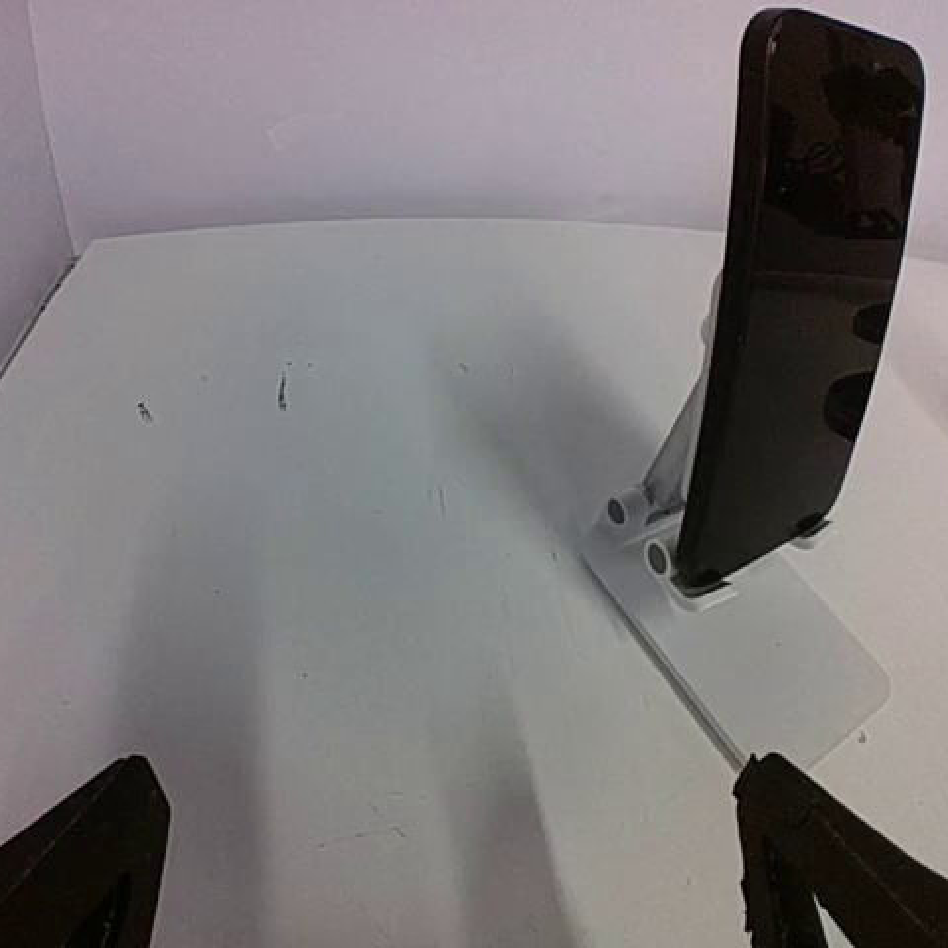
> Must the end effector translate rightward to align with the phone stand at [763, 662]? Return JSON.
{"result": true}
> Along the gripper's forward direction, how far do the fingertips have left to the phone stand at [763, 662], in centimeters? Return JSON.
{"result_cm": 8.8}
